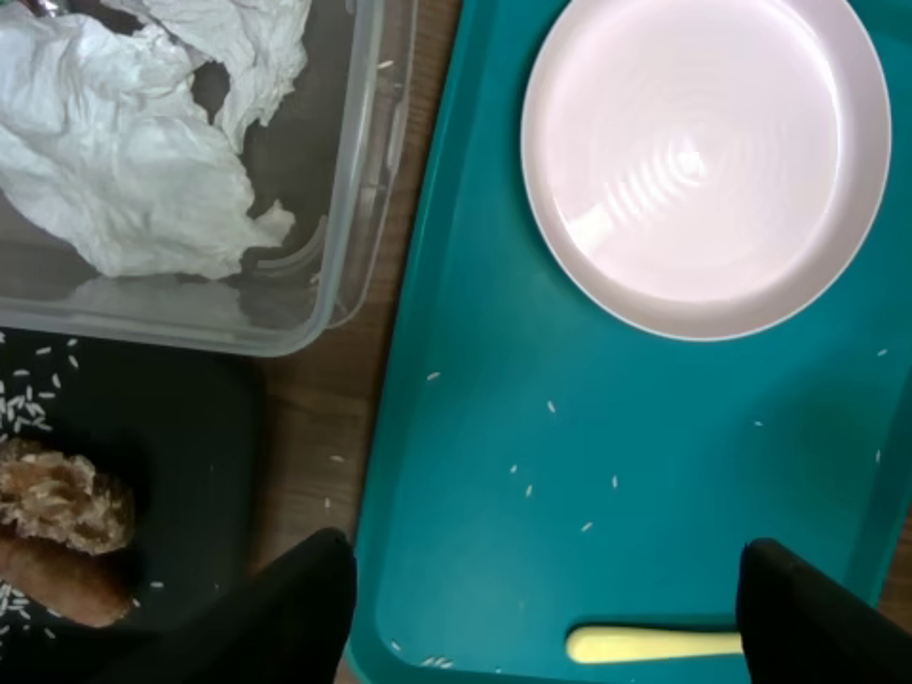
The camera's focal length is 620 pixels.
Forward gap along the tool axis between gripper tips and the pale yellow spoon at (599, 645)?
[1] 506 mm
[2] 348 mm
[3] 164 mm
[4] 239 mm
3
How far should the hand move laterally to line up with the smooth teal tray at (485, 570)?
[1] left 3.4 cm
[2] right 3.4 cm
1
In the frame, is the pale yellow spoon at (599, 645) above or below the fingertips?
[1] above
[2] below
2
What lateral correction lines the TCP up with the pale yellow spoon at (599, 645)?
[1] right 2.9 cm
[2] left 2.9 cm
1
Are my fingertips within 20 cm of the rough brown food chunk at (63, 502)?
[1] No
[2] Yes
1
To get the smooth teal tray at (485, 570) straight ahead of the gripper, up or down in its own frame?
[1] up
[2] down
2
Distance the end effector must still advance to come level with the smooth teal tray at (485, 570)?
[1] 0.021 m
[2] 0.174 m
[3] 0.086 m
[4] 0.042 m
2
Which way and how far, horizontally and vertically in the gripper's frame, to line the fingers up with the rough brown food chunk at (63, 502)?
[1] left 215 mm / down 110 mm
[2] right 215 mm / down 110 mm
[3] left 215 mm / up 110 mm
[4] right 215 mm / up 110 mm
1
